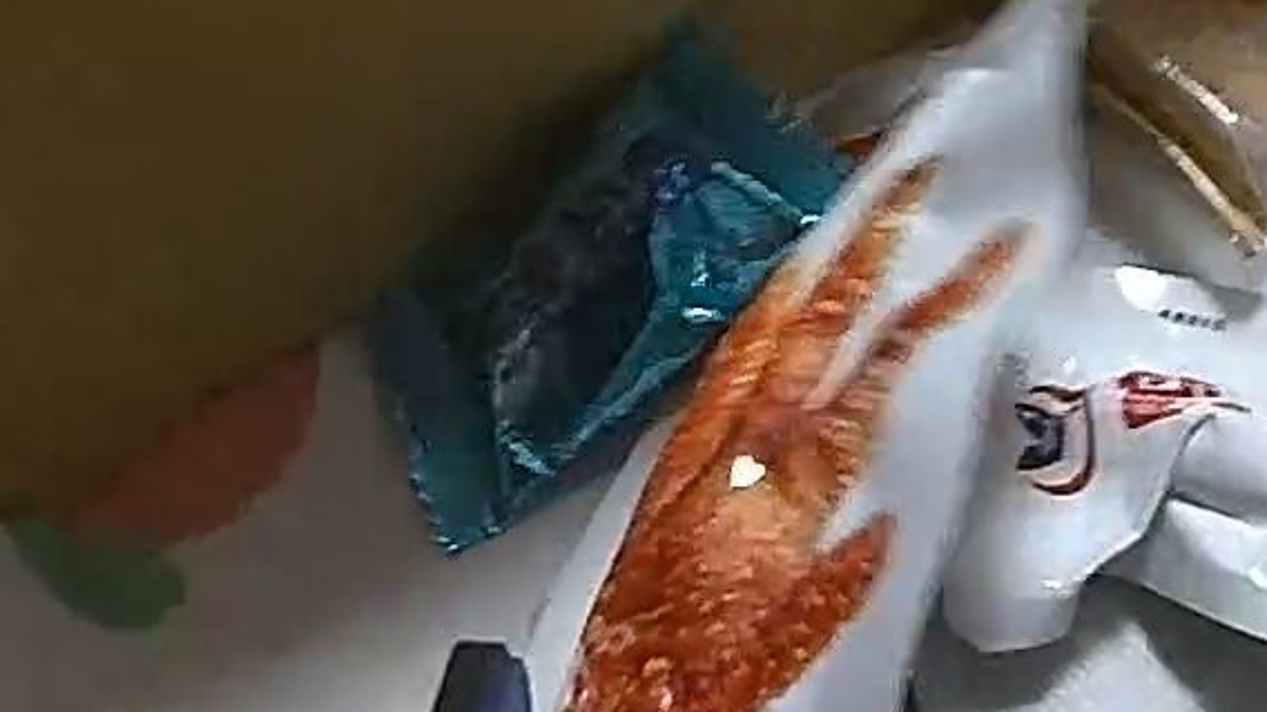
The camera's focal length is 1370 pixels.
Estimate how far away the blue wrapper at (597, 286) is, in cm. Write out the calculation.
True span ≈ 6.4 cm
Edges: (406, 462), (783, 117)
Apparent span = √((783 − 406)² + (462 − 117)²) = 511 px
Depth = focal length × true span ÷ apparent span = 1370 × 6.4 ÷ 511 = 17.2 cm
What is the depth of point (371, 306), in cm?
18.2
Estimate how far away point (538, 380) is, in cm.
16.6
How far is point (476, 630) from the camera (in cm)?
15.7
